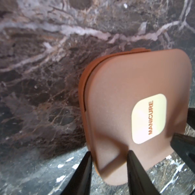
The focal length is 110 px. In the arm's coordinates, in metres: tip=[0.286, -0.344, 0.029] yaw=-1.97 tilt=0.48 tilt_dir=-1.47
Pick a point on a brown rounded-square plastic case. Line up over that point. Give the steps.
Brown rounded-square plastic case: pixel (124, 85)
Going straight down, the gripper lands at: (108, 156)
Error right in the picture ≈ 0.007 m
Error up in the picture ≈ 0.060 m
Picture right, in the arm's axes = (cos(yaw), sin(yaw)) = (cos(-1.97), sin(-1.97)) = (-0.389, -0.921)
Picture up, in the arm's axes = (-sin(yaw), cos(yaw)) = (0.921, -0.389)
Move = error right · picture right + error up · picture up = 0.007 · (-0.389, -0.921) + 0.060 · (0.921, -0.389) = (0.053, -0.030) m
New position = tip + move = (0.286, -0.344) + (0.053, -0.030) = (0.339, -0.374) m
Length of the move = √(0.053² + (-0.030)²) = 0.061 m
Lined up before the move (within 0.02 m)? 0.061 ≥ 0.02, so no
